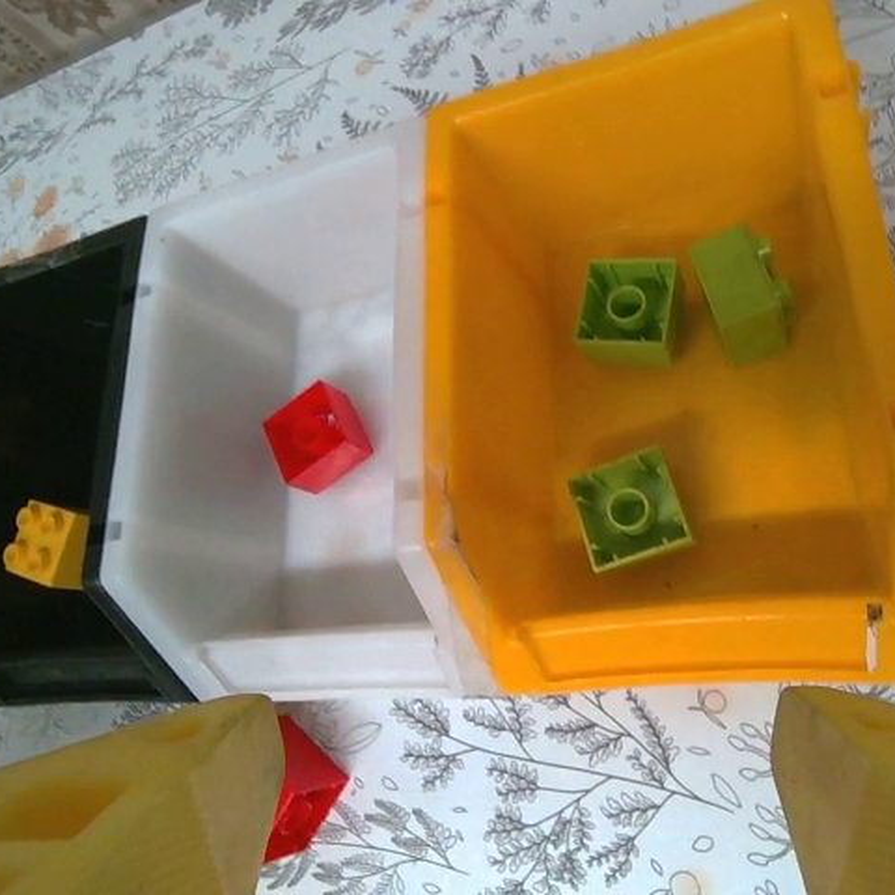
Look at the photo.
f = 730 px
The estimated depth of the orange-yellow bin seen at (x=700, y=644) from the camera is 19.6 cm.
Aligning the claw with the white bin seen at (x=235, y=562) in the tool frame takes 10.8 cm left and 8.6 cm down.
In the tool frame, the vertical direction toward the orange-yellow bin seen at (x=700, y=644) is down.
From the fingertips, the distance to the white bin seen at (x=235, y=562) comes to 21.4 cm.
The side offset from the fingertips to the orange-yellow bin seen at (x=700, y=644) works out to 4.9 cm right.
